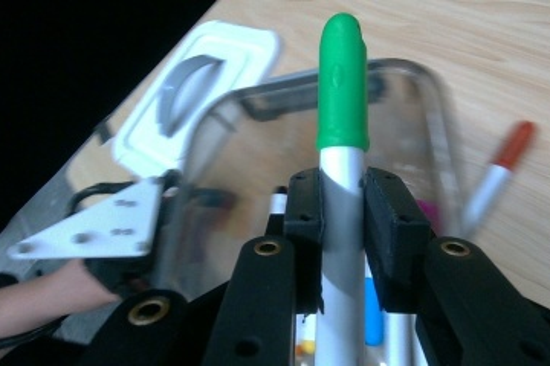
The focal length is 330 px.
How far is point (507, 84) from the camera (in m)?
0.29
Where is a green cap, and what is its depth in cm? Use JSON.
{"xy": [342, 107], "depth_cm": 10.5}
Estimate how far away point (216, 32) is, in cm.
46.8
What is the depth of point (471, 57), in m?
0.32
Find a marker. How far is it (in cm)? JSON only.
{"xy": [342, 133], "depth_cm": 10.2}
